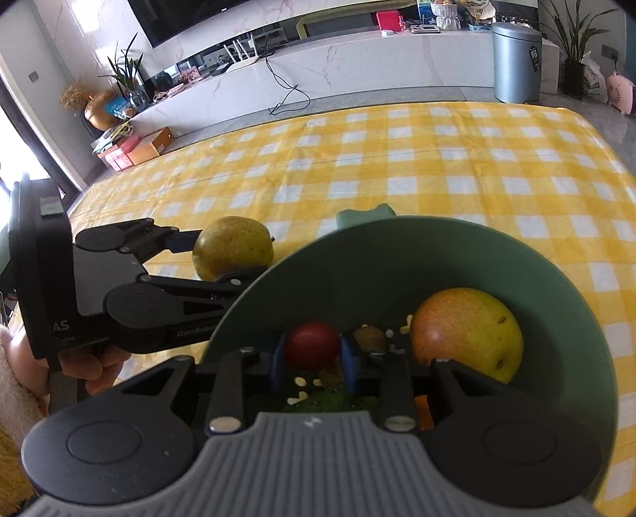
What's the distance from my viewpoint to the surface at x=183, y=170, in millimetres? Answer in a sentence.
In this image, the depth of the surface at x=183, y=170 is roughly 458mm.
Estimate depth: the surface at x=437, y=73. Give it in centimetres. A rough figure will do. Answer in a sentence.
The surface at x=437, y=73 sits 118cm from the camera.
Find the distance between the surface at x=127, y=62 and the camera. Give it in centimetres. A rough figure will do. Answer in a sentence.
From the viewpoint of this photo, the surface at x=127, y=62 is 143cm away.
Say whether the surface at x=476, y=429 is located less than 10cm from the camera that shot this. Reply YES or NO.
YES.
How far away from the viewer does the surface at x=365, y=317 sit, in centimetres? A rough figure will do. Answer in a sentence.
Looking through the camera, the surface at x=365, y=317 is about 19cm away.
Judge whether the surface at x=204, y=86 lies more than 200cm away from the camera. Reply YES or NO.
NO.
